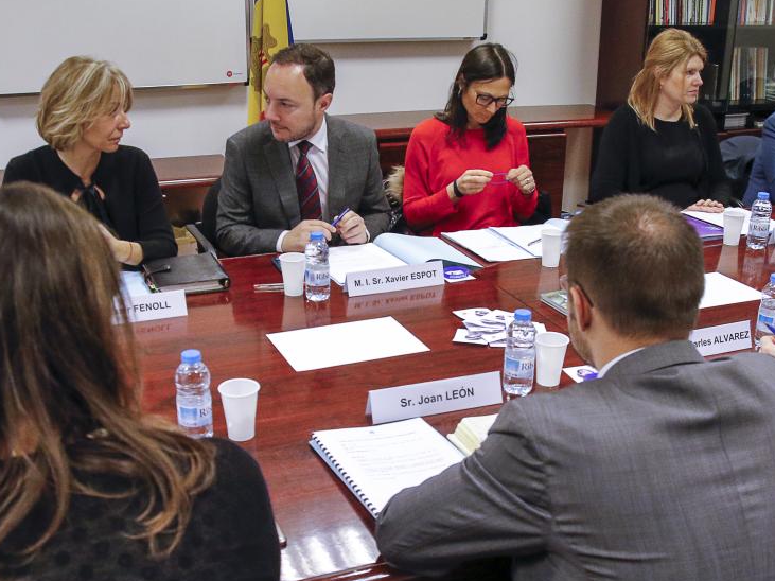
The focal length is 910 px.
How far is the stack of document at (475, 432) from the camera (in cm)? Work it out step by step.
Edge pixels: (494, 413), (461, 453)
Actual span ≈ 9.2 cm
Span in the image = √((494 - 461)² + (453 - 413)²) = 52 px
Depth = focal length · actual span / span in the image = 910 · 9.2 / 52 = 161.0 cm
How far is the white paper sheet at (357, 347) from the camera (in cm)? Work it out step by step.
Edge pixels: (281, 355), (414, 335)
Actual span ≈ 30.7 cm
Span in the image = √((414 - 281)² + (355 - 335)²) = 134 px
Depth = focal length · actual span / span in the image = 910 · 30.7 / 134 = 208.5 cm
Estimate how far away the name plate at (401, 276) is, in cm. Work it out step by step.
Edge pixels: (344, 285), (444, 273)
Actual span ≈ 26.9 cm
Span in the image = √((444 - 344)² + (285 - 273)²) = 101 px
Depth = focal length · actual span / span in the image = 910 · 26.9 / 101 = 242.4 cm
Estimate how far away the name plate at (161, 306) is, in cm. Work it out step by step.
Edge pixels: (128, 309), (186, 302)
Actual span ≈ 14.1 cm
Span in the image = √((186 - 128)² + (309 - 302)²) = 58 px
Depth = focal length · actual span / span in the image = 910 · 14.1 / 58 = 221.2 cm
